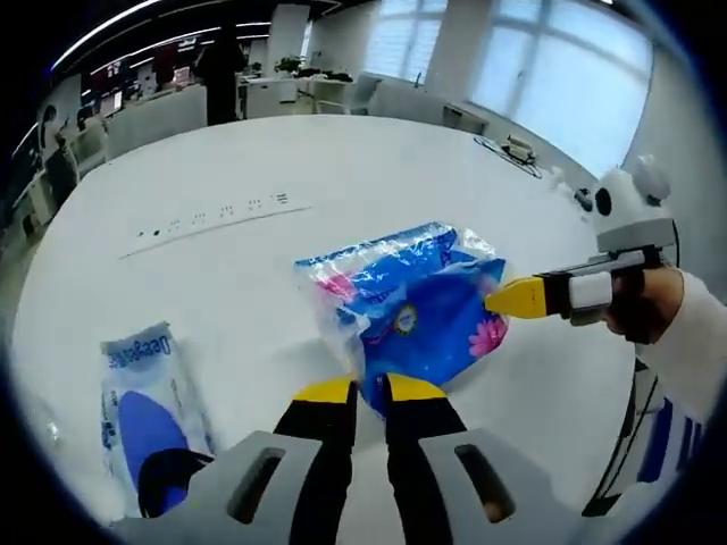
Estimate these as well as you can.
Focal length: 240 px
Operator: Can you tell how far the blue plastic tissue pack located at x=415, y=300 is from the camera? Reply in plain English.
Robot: The distance from the camera to the blue plastic tissue pack located at x=415, y=300 is 138 millimeters.
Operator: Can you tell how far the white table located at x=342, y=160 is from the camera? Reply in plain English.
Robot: The distance from the camera to the white table located at x=342, y=160 is 452 millimeters.
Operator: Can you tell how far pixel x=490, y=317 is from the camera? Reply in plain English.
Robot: The distance from the camera to pixel x=490, y=317 is 160 millimeters.
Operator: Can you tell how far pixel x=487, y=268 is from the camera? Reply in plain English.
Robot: The distance from the camera to pixel x=487, y=268 is 159 millimeters.
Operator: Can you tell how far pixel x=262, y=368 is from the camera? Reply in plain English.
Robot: The distance from the camera to pixel x=262, y=368 is 169 millimeters.
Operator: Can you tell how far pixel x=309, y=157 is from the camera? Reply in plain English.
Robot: The distance from the camera to pixel x=309, y=157 is 442 millimeters.
